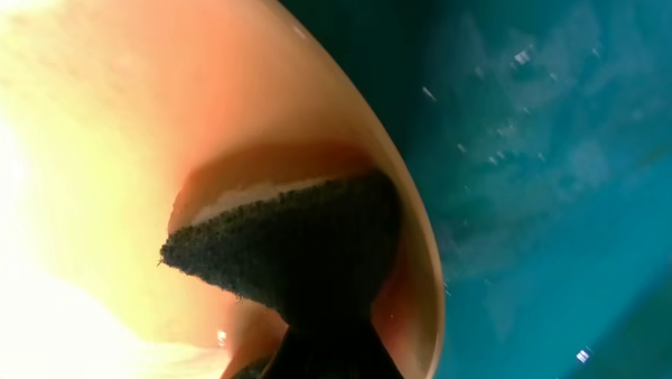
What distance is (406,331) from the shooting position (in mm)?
104

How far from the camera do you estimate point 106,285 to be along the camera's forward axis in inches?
4.36

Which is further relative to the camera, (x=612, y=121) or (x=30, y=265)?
(x=30, y=265)

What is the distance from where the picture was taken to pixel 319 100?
0.080 m

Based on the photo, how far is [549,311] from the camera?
10.7 cm

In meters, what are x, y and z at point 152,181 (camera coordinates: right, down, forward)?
(-0.047, -0.002, 0.093)

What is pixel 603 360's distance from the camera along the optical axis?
0.113m

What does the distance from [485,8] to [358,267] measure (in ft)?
0.188

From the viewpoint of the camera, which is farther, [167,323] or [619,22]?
[167,323]

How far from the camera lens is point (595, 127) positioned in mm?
78

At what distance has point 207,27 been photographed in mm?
73

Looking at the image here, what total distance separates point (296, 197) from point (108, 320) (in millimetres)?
89

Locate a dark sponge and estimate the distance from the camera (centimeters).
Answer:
(300, 243), 7.8 centimeters

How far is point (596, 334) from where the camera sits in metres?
0.110

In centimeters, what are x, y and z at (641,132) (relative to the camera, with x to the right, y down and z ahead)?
(6.5, -1.2, 7.8)

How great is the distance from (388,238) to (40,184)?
9.3 cm

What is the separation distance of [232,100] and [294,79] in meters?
0.015
